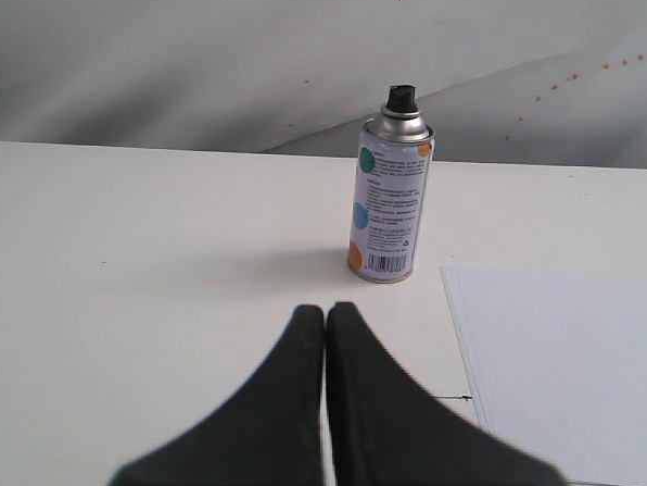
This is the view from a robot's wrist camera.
am i right that the point at (x=426, y=139) is further from camera than the point at (x=3, y=48)
no
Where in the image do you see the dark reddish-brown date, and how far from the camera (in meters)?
can't see any dark reddish-brown date
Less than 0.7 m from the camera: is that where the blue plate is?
not in view
